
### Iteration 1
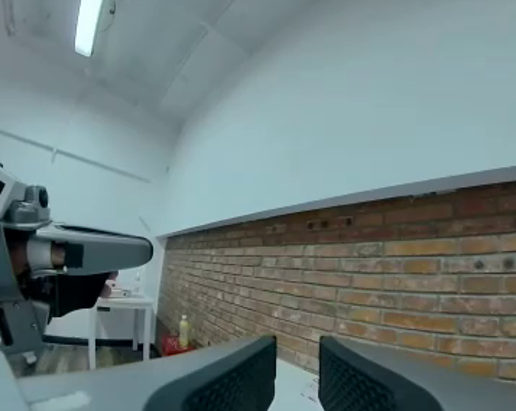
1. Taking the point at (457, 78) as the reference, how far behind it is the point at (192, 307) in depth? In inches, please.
Around 47.6 inches deeper.

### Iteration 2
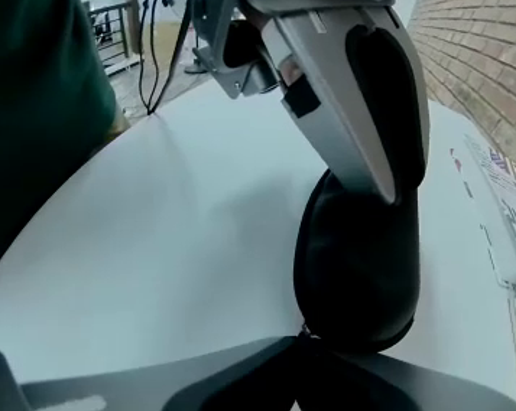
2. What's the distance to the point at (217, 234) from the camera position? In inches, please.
It's roughly 6.3 inches from the lens.
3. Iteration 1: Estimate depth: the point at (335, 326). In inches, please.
27.5 inches, roughly.
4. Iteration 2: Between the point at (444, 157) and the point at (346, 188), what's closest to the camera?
The point at (346, 188) is nearer the lens.
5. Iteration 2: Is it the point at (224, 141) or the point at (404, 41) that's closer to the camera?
Going with the point at (404, 41).
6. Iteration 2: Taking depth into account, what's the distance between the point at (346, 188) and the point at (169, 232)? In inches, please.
They're about 5.0 inches apart.
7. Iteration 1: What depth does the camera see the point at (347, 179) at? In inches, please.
27.6 inches, roughly.
